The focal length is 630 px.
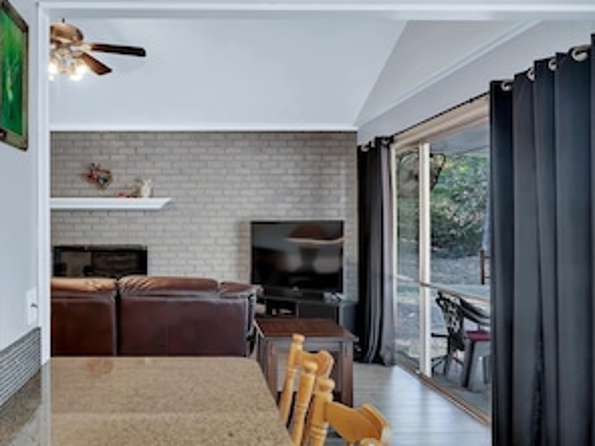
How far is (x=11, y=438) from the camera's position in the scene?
1416mm

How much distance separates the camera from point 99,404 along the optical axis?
1710mm

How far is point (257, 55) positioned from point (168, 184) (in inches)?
69.1

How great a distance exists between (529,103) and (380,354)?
319 centimetres

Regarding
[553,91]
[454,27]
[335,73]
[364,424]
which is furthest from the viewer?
[335,73]

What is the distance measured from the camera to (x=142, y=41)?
5.09 metres

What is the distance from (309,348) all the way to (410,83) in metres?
2.36

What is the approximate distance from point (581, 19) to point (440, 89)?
6.88ft

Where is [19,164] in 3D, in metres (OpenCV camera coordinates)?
(-0.89, -0.19, 1.90)

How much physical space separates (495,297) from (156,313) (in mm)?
1855

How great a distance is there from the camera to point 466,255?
4.89 metres

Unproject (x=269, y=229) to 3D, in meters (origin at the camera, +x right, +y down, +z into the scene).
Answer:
(-0.32, 0.06, 6.47)

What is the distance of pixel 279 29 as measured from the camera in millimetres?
5068

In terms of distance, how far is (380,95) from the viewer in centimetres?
600

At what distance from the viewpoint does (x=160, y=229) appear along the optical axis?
6.44 m

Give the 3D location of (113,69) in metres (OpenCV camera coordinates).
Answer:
(-1.65, -1.37, 5.45)

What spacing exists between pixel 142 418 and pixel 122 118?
5094 millimetres

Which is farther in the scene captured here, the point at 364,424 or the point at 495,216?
the point at 495,216

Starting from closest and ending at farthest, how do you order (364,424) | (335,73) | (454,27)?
(364,424) < (454,27) < (335,73)

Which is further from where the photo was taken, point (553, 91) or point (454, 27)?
point (454, 27)

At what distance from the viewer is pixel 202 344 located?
138 inches

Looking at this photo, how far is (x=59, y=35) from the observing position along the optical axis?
3472 mm
